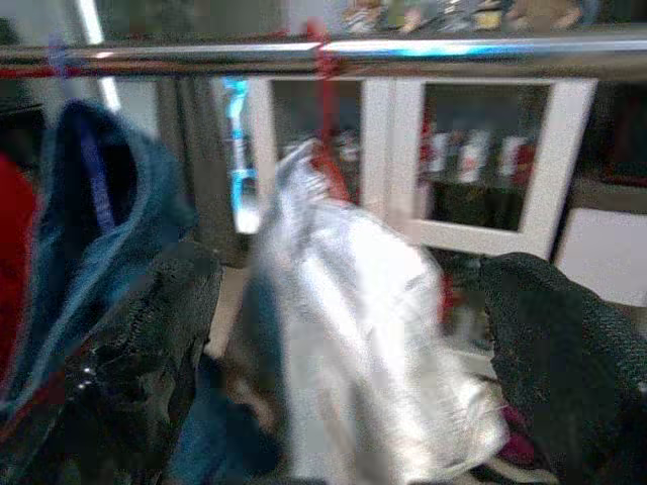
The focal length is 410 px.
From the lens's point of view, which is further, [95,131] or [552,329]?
[95,131]

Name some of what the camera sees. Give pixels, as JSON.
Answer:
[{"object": "red hanger", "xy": [327, 60]}]

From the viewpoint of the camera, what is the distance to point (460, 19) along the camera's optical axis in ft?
2.661

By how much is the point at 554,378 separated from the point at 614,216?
91.8 cm

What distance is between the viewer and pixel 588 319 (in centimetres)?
6.7

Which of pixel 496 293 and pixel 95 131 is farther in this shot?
pixel 95 131

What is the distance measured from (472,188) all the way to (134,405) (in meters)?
0.932

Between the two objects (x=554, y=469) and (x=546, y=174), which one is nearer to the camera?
(x=554, y=469)

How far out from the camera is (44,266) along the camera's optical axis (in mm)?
275

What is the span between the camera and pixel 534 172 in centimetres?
82.6

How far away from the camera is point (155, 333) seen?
6.9 cm

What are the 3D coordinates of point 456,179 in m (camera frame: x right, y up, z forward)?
(0.294, 0.129, 0.906)

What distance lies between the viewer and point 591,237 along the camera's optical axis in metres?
0.842

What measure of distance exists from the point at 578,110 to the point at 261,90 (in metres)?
0.655

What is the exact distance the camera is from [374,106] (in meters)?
0.872

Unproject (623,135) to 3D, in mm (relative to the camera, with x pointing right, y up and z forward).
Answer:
(586, 199, 797)

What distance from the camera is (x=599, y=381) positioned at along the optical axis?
0.063 m

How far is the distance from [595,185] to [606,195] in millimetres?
28
